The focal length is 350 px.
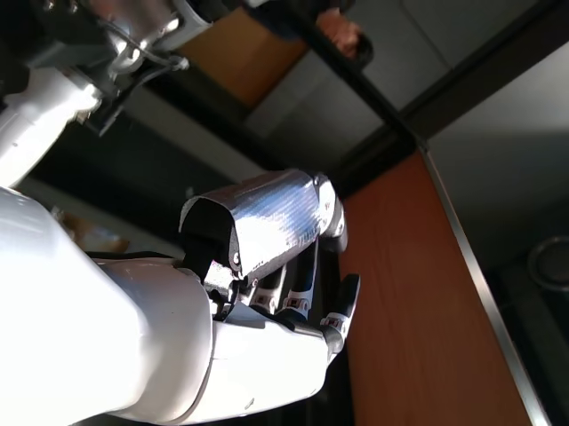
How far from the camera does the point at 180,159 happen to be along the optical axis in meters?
2.46

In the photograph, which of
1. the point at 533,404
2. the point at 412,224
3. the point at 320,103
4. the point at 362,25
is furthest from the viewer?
the point at 320,103

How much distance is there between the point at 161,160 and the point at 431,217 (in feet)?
7.24

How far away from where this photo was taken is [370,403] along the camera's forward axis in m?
0.58

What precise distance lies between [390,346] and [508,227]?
8.028 ft

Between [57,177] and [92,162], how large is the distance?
32.7cm

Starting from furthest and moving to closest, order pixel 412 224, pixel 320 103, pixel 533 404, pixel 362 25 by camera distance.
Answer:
1. pixel 320 103
2. pixel 362 25
3. pixel 412 224
4. pixel 533 404

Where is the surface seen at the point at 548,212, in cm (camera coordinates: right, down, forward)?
(182.9, -1.6, 241.9)

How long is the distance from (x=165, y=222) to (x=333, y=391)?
8.585 feet

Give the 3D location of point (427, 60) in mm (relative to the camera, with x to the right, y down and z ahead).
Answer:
(820, -904, 2027)

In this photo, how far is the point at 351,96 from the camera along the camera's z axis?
2.28 m

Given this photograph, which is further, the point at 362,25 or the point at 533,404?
the point at 362,25

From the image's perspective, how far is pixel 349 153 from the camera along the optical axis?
2.61 metres

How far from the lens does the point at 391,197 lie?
0.76 meters

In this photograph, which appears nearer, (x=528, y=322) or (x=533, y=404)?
(x=533, y=404)

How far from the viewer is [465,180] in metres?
2.26

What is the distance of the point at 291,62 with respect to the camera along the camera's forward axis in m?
2.26

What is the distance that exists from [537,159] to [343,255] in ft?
6.38

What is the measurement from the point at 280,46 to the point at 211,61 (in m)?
0.48

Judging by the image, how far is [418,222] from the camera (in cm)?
66.6

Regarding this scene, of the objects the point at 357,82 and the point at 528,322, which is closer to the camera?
the point at 357,82

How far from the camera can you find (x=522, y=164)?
2.14 meters

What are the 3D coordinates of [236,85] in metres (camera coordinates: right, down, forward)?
(-0.354, -0.900, 2.419)
